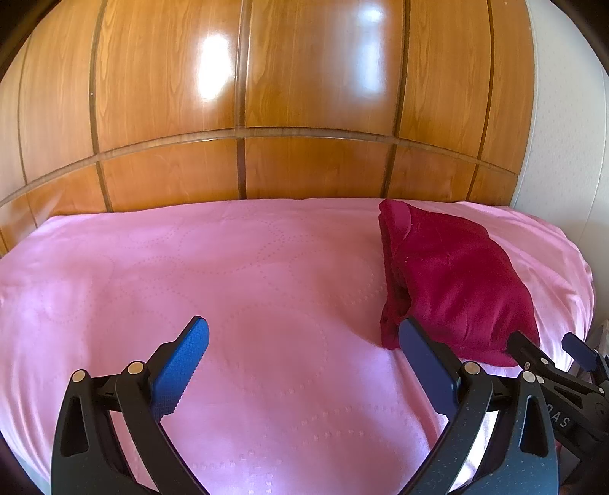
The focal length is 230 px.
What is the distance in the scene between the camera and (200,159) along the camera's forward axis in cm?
46.9

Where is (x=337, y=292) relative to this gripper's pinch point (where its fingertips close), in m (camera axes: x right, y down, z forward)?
(0.038, 0.007, 0.136)

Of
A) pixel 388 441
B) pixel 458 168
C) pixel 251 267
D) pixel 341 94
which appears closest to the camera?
pixel 388 441

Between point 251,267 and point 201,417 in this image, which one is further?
point 251,267

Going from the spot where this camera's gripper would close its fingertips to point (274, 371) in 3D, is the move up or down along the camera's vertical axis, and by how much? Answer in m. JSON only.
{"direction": "down", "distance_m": 0.061}

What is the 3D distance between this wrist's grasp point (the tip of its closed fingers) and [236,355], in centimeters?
9.7

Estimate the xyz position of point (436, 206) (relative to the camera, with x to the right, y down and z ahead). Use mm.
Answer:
(383, -142, 597)

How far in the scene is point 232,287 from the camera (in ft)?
0.86

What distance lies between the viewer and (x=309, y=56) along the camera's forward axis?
38.4 cm

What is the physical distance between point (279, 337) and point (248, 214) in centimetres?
30.1

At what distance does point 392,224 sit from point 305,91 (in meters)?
0.37

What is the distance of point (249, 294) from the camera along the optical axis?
25.6 cm

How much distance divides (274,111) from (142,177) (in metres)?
0.35

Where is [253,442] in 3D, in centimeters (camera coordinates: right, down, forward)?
(-3.6, 13.3, 12.6)

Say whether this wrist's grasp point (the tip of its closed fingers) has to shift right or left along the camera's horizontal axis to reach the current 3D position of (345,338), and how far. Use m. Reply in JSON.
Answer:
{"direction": "right", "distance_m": 0.039}

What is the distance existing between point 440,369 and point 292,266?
0.25 metres

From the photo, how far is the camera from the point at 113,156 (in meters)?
0.39

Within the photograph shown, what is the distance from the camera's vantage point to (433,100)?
0.48 meters

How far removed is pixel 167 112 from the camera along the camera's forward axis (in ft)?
1.25

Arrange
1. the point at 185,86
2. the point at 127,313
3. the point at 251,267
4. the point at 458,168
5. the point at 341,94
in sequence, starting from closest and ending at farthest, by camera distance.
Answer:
the point at 127,313
the point at 251,267
the point at 185,86
the point at 341,94
the point at 458,168

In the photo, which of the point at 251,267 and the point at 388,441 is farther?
the point at 251,267

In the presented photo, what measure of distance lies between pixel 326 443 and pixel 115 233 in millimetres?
489

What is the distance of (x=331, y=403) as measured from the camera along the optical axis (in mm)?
157

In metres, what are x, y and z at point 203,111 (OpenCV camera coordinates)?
(-0.218, -0.311, 0.406)

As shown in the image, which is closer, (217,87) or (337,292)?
(337,292)

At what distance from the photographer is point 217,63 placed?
1.145 feet

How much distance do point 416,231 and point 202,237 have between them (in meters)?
0.33
